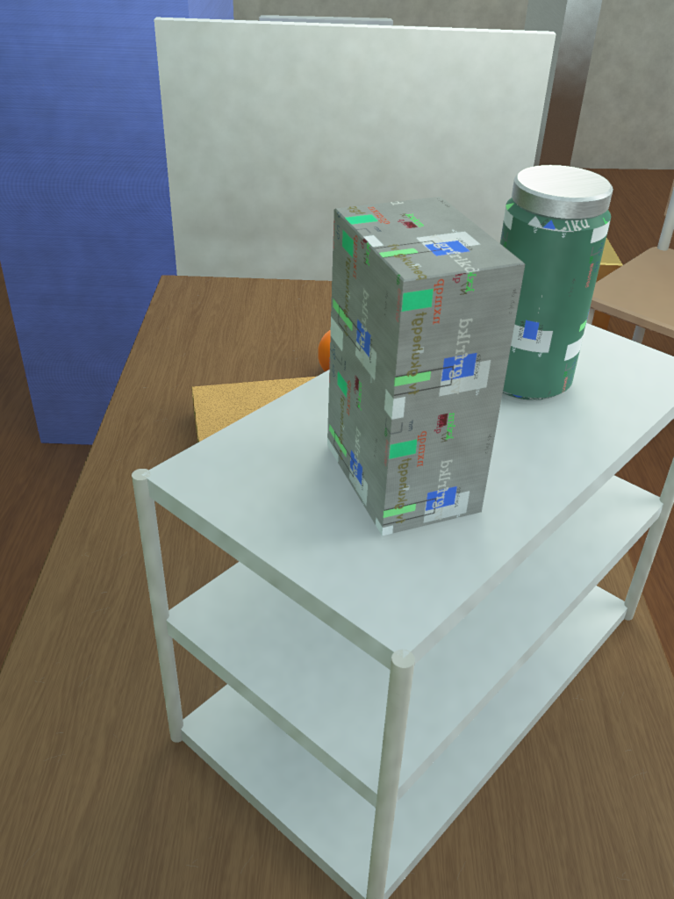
Q1. Estimate the distance that separates the box near column 418, row 357 and the jar near column 556, row 272.
A1. 176 millimeters

Q2. Need to know if the jar near column 556, row 272 is further from the camera than the spot at column 251, row 257.
A2. no

Q3. So is the spot at column 646, row 480 further from the camera than 3000 millimeters, would you say?
A3. no

Q4. Which is farther out, the spot at column 260, row 385 or the spot at column 387, row 461?
A4. the spot at column 260, row 385

Q5. The box near column 418, row 357 or the spot at column 649, row 731, farther from camera?
A5. the spot at column 649, row 731

Q6. Distance from camera: which is greater, the spot at column 283, row 521 or the spot at column 469, row 102?
A6. the spot at column 469, row 102

